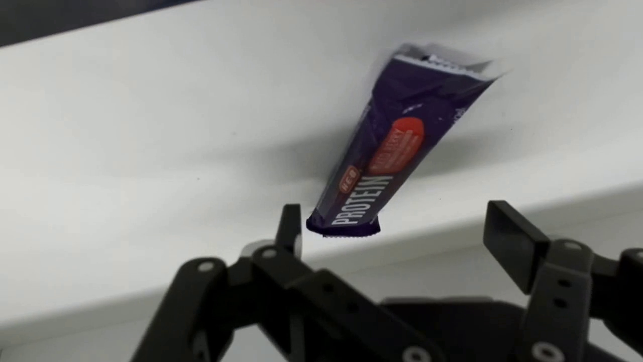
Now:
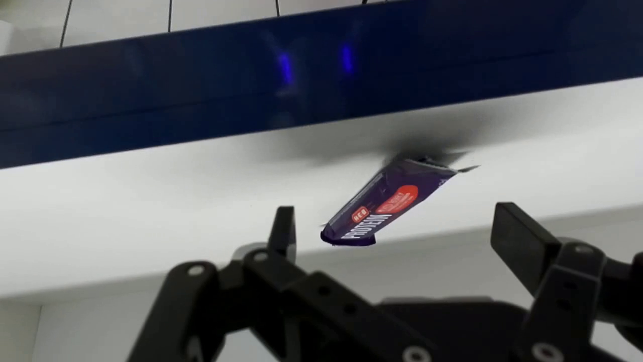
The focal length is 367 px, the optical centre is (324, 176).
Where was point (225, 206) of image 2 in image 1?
[160, 179]
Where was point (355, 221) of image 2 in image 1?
[345, 191]
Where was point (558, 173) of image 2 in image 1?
[618, 106]
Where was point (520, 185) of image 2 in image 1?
[565, 131]
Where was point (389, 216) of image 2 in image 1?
[389, 179]
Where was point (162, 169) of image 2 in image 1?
[27, 100]
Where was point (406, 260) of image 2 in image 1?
[427, 263]
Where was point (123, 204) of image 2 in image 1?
[8, 178]
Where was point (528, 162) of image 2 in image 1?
[578, 81]
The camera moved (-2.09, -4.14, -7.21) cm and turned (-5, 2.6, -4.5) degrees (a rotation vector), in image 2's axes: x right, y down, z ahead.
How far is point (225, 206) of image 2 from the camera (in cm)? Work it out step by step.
Match in image 1: (160, 179)
Lens distortion: small
With the camera's turn undone = (160, 179) rotated by (5, -2.6, 4.5) degrees = (140, 133)
Disparity in x = 140 − 225 = -85 px
Pixels from centre = 140 − 324 = -184 px
Depth = (focal length × move right − pixels from centre × move ahead) ÷ disparity = (367 × (-2.09) − (-184) × (-7.21)) ÷ (-85) = (-767.03 − 1326.64) ÷ (-85) = -2093.67 ÷ (-85) = 24.6 cm
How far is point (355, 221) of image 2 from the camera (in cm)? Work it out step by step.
Match in image 1: (345, 191)
Lens distortion: small
With the camera's turn undone = (345, 191) rotated by (5, -2.6, 4.5) degrees = (328, 160)
Disparity in y = 160 − 221 = -61 px
Pixels from centre = 160 − 176 = -16 px
Depth = (focal length × move down − pixels from centre × move ahead) ÷ disparity = (367 × (-4.14) − (-16) × (-7.21)) ÷ (-61) = (-1519.38 − 115.36) ÷ (-61) = -1634.74 ÷ (-61) = 26.8 cm
